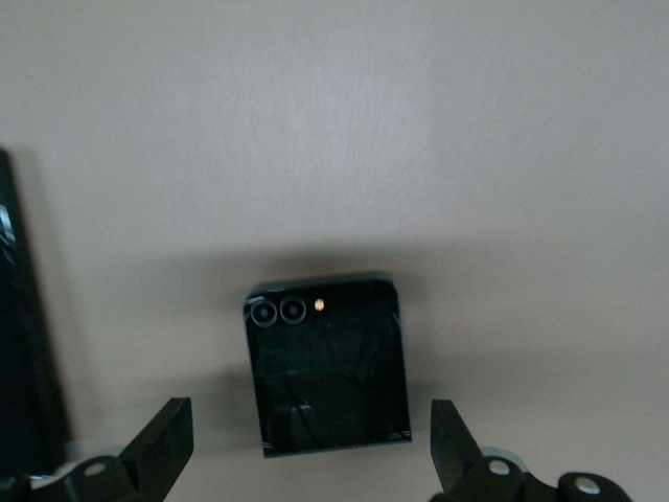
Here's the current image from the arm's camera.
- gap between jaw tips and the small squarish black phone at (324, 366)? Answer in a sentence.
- From the end effector fingertips to the small squarish black phone at (324, 366) it is 2.2 cm.
